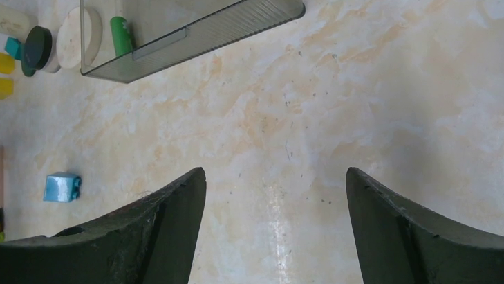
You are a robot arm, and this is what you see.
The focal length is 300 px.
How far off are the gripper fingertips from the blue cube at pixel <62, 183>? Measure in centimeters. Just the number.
34.7

